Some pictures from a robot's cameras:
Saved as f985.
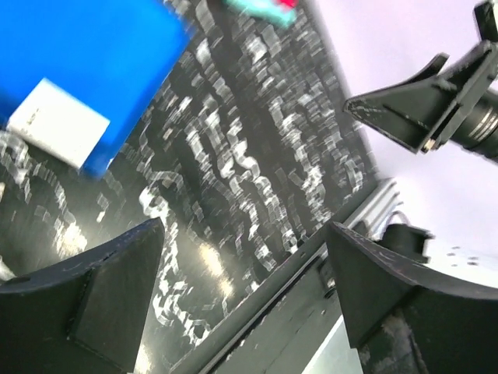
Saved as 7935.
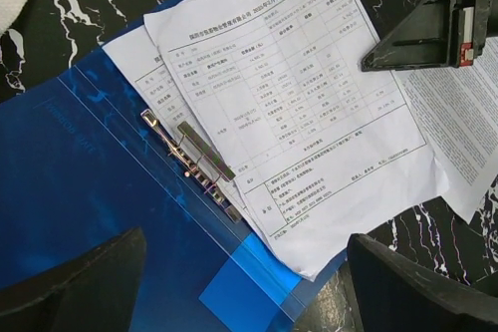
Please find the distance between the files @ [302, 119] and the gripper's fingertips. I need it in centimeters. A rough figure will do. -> Around 29 cm to the files @ [302, 119].
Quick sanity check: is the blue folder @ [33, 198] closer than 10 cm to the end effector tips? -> No
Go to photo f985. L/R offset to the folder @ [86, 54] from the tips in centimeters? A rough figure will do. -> 19 cm left, more or less.
